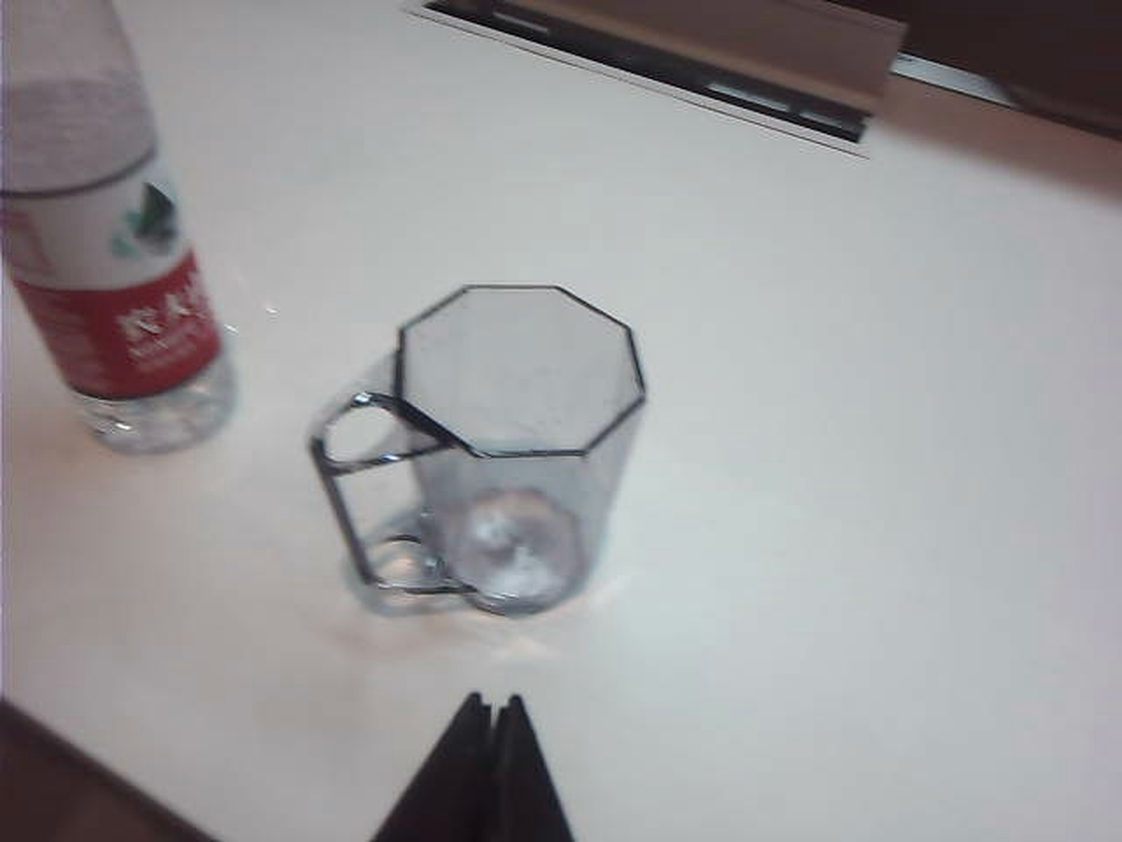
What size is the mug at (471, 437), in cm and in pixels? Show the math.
Real size ≈ 12.3 cm
Edge pixels: (423, 594), (518, 287)
Apparent size = √((518 − 423)² + (594 − 287)²) = 321 px
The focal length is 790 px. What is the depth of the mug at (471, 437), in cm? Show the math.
Distance from the camera = focal length × real size ÷ apparent size = 790 × 12.3 ÷ 321 = 30.3 cm
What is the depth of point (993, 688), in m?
0.302
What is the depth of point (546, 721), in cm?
27.8
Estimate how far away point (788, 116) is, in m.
0.613
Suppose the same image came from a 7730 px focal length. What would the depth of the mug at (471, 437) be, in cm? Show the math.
Distance from the camera = focal length × real size ÷ apparent size = 7730 × 12.3 ÷ 321 = 296.2 cm
